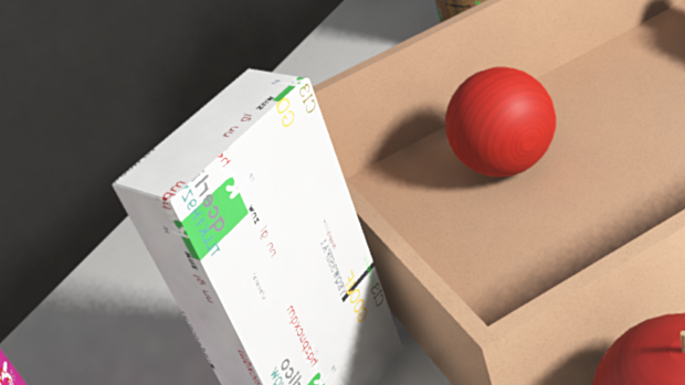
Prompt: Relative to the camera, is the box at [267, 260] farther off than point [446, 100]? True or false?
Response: false

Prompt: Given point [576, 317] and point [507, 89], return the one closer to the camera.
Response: point [576, 317]

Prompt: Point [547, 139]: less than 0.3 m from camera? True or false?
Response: false

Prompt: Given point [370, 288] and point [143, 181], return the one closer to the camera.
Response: point [143, 181]

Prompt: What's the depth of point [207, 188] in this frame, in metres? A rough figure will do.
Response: 0.36 m

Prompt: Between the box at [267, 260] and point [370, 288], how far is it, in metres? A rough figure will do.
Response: 0.08 m

